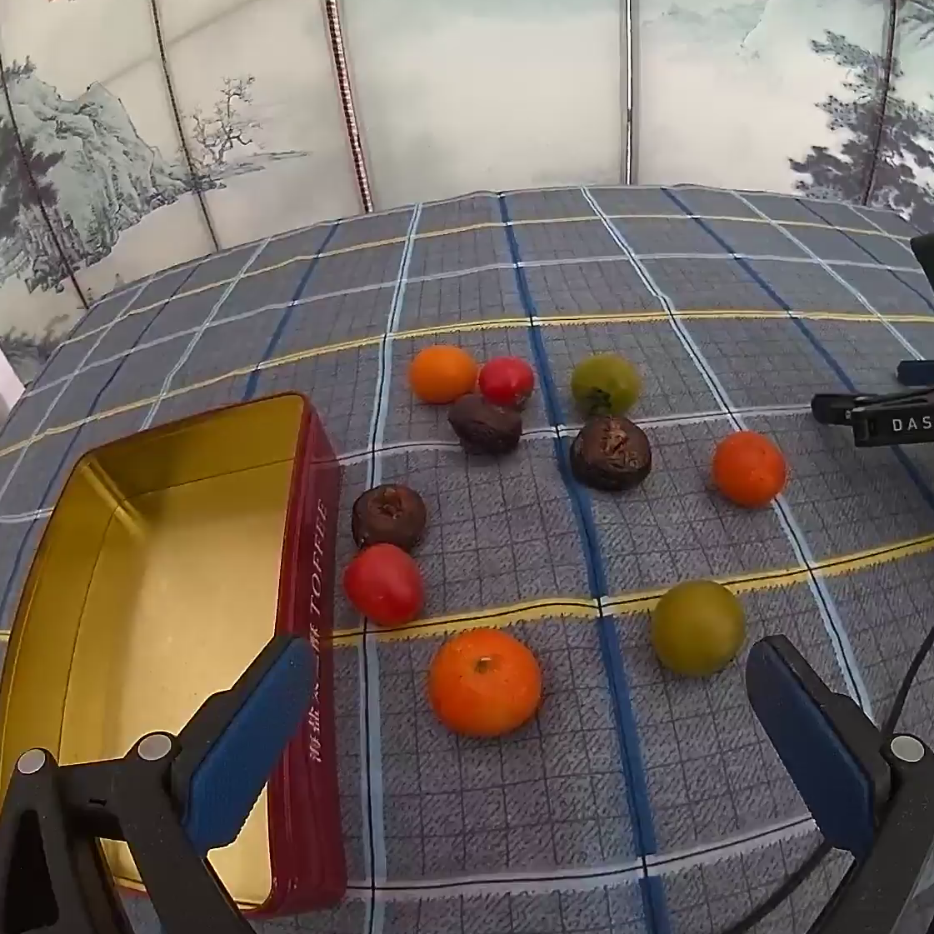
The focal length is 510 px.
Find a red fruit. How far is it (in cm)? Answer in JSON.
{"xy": [381, 582], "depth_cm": 19.6}
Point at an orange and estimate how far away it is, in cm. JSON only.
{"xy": [482, 684], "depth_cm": 16.4}
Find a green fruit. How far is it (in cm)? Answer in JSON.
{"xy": [700, 616], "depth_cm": 17.3}
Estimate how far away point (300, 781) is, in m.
0.138
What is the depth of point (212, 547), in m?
0.241
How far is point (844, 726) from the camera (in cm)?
6.6
